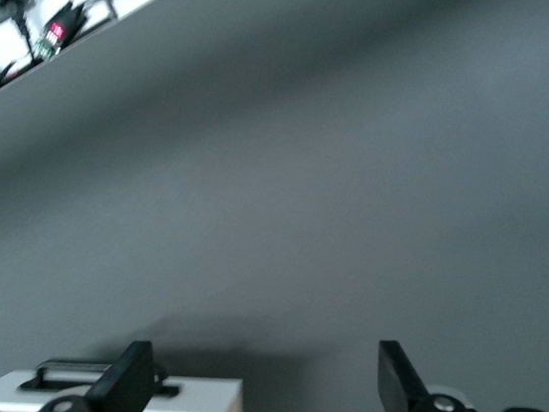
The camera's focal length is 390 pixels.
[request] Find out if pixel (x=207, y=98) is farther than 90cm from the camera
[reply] No.
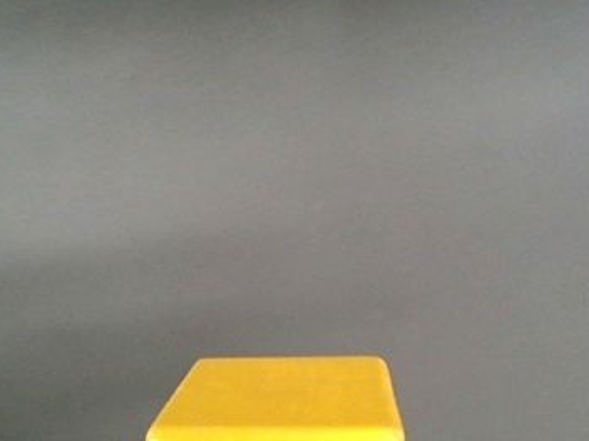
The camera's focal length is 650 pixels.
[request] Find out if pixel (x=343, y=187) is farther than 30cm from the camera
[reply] Yes.
